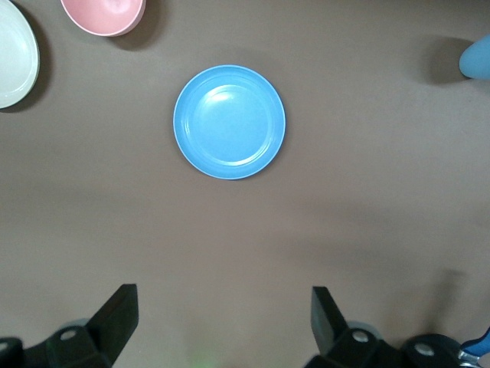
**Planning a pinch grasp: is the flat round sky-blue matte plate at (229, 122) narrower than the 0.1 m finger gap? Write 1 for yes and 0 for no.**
0

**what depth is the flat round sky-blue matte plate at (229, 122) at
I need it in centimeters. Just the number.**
53.9

